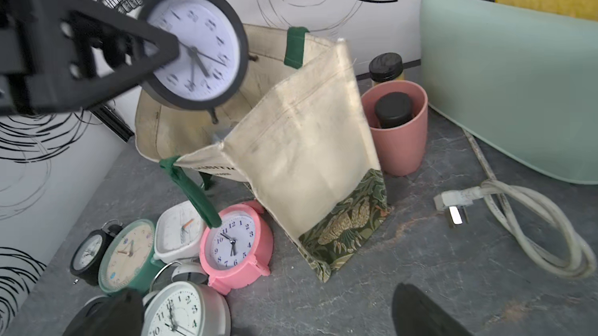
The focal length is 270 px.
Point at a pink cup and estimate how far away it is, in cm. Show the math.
Location: (401, 141)
Edges: (388, 81), (416, 170)
Size in pixels = √((416 − 388)² + (170 − 81)²) = 93 px
Physical size ≈ 11.3 cm
Distance = focal length × physical size ÷ size in pixels = 270 × 11.3 ÷ 93 = 32.8 cm
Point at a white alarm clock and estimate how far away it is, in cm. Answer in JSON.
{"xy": [180, 226], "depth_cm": 45.9}
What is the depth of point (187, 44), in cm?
20.2
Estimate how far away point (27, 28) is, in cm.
14.1
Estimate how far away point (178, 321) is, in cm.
34.0
